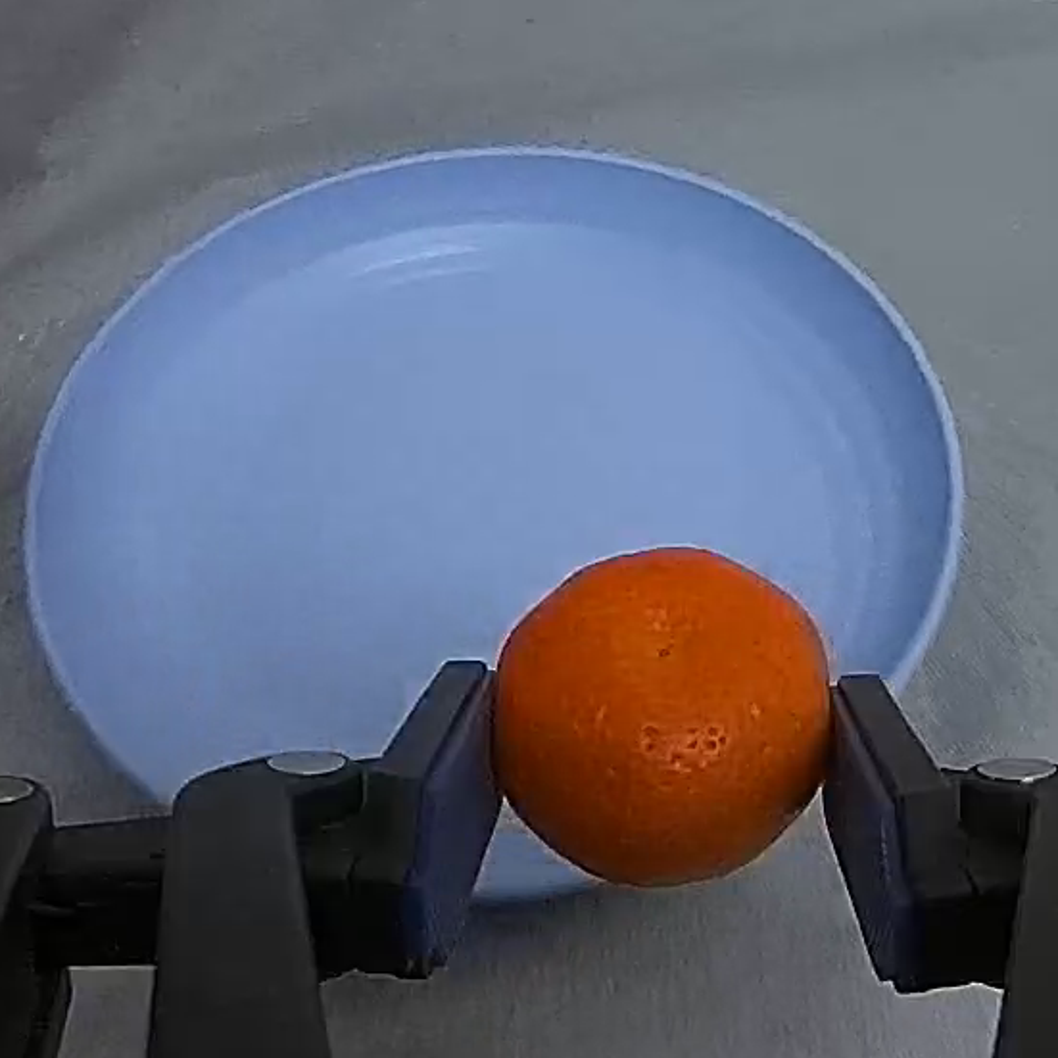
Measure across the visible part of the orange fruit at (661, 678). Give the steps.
Real span ≈ 3.2 cm
Edge pixels: (661, 550), (661, 884)
Span in pixels = 884 − 550 = 334 px
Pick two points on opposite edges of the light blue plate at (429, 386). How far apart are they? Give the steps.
Real span ≈ 19.5 cm
Edge pixels: (28, 516), (931, 377)
Span in pixels = √((931 − 28)² + (516 − 377)²) = 914 px
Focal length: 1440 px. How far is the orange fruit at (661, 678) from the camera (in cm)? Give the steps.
Distance from the camera = focal length × real span ÷ span in pixels = 1440 × 3.2 ÷ 334 = 13.8 cm
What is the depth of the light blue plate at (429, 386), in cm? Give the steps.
Distance from the camera = focal length × real span ÷ span in pixels = 1440 × 19.5 ÷ 914 = 30.7 cm
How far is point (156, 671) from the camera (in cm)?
27.2
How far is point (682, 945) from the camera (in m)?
0.241
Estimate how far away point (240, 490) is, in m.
0.305
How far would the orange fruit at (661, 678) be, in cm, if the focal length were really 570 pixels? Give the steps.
Distance from the camera = focal length × real span ÷ span in pixels = 570 × 3.2 ÷ 334 = 5.5 cm
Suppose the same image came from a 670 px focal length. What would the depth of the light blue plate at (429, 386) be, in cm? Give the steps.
Distance from the camera = focal length × real span ÷ span in pixels = 670 × 19.5 ÷ 914 = 14.3 cm
